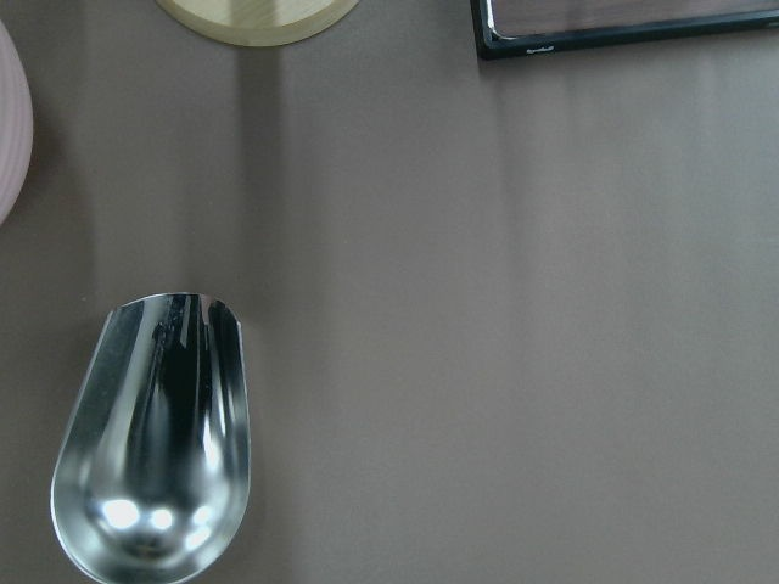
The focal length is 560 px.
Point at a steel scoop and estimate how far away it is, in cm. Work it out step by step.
Location: (152, 438)
Endpoints: (63, 438), (250, 438)
Size in the image = 250 - 63 = 187 px
Real size ≈ 9.1 cm
Depth = focal length * real size / size in the image = 560 * 9.1 / 187 = 27.3 cm
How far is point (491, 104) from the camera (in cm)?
32.6
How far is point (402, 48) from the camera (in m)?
0.323
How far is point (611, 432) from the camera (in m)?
0.329
